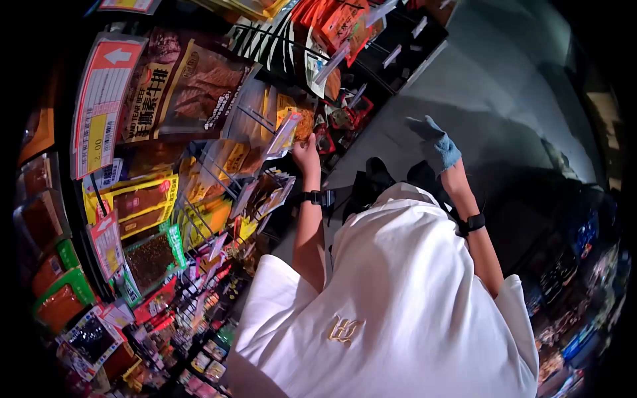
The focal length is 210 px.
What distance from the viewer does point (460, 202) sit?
34.2cm

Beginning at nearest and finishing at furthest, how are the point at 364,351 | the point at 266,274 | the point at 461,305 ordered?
the point at 364,351, the point at 461,305, the point at 266,274

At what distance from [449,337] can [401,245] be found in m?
0.153

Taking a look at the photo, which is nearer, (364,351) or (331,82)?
(364,351)

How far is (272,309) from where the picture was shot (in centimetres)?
25.7

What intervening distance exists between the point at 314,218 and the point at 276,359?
1.121ft

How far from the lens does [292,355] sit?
7.32 inches

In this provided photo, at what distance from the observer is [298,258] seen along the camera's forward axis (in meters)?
0.443

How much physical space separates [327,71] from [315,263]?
0.393 meters

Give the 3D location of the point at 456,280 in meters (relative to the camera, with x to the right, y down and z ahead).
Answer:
(0.186, 0.094, 0.234)

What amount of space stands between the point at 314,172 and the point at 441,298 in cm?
41.5

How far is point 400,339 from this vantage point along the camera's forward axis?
0.170 meters

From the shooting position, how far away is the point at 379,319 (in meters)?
0.196

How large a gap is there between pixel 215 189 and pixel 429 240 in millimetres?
665

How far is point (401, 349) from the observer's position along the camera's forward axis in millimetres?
162

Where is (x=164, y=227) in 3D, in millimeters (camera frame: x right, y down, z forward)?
(-519, 46, 506)

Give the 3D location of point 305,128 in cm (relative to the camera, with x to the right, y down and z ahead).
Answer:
(-5.2, -22.8, 51.2)

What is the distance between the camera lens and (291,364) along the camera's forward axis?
0.176 meters

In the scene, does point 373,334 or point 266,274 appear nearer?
point 373,334

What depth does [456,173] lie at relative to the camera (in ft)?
1.079

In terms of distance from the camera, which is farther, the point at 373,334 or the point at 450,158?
the point at 450,158

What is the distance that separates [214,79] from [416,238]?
14.53 inches

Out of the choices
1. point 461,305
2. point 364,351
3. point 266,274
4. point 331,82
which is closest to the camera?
point 364,351
